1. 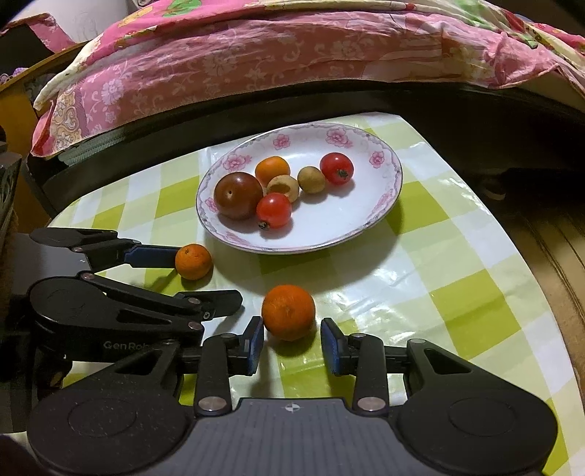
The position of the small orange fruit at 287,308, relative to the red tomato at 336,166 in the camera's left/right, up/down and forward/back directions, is 1.6 inches left, 4.2 inches down and 3.4 inches back.
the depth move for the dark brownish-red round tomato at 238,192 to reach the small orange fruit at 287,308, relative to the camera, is closer
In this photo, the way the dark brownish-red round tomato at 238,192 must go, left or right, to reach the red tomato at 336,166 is right.
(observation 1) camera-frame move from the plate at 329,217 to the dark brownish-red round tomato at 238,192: 2.9 inches left, 0.7 inches up and 0.6 inches back
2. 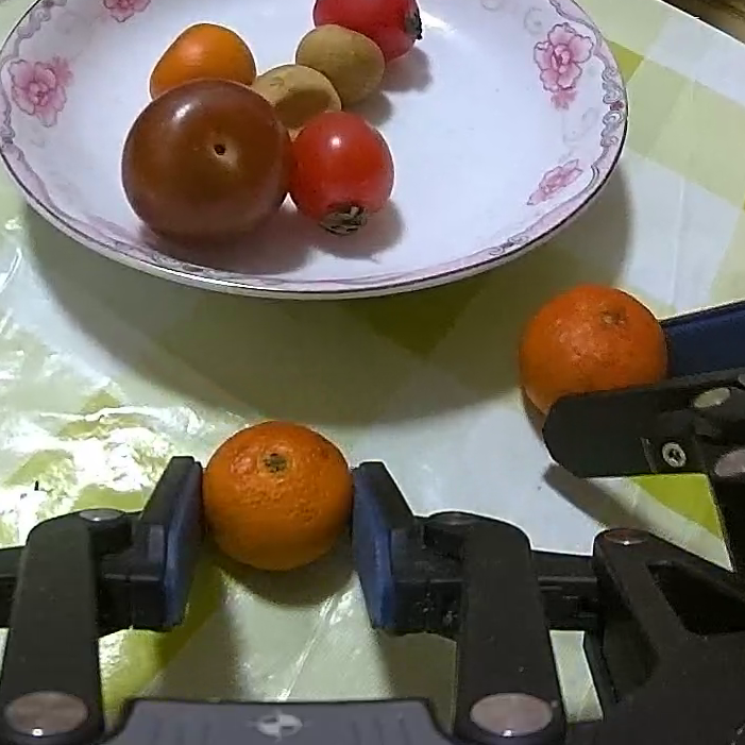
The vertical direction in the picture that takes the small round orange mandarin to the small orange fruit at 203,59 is up.
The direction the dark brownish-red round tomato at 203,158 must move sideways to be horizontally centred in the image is right.
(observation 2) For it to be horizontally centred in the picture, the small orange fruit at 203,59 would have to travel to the right.
